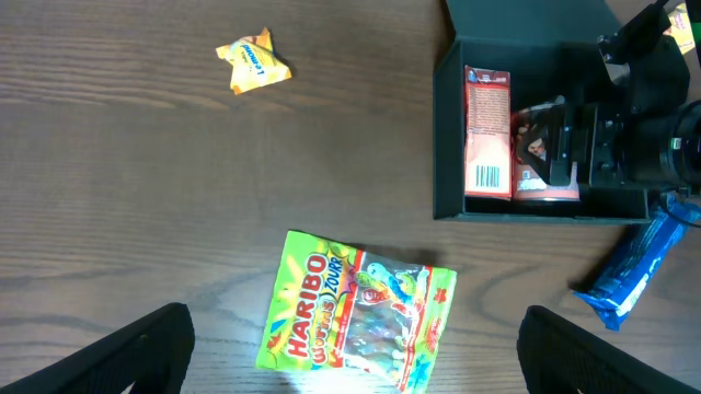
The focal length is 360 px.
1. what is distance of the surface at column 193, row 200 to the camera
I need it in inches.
15.5in
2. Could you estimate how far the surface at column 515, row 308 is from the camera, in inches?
16.1in
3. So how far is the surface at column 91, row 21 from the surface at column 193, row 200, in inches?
9.6in
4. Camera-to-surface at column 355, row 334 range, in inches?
14.1in
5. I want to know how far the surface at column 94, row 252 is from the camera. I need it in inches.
14.9in
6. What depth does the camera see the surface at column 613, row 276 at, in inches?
15.6in
